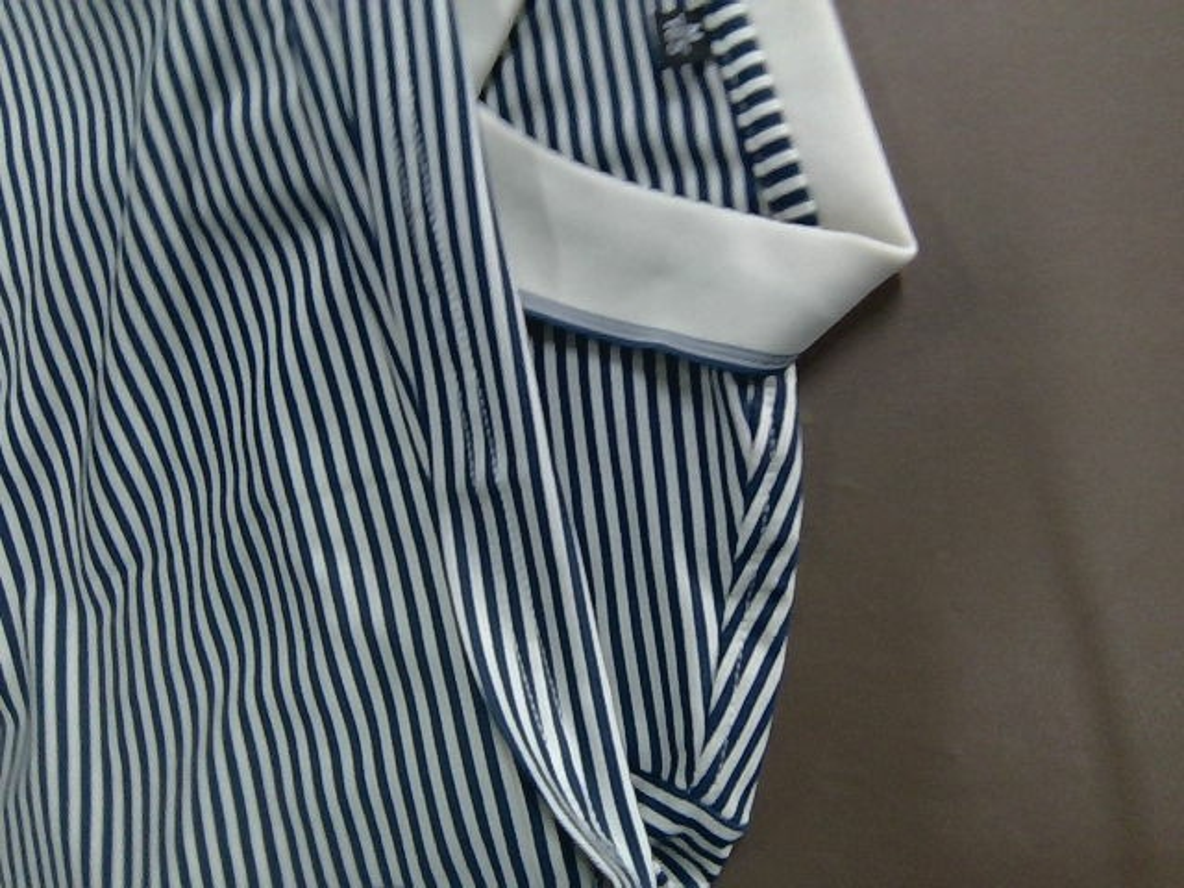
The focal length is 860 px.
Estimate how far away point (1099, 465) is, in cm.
20.9
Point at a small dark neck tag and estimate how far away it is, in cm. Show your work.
Position in the image: (685, 45)
Opposite edges: (658, 34), (706, 32)
Apparent span = √((706 - 658)² + (34 - 32)²) = 48 px
Real span ≈ 1.2 cm
Depth = focal length × real span / apparent span = 860 × 1.2 / 48 = 21.5 cm
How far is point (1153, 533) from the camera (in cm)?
20.6
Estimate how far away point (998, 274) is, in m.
0.214
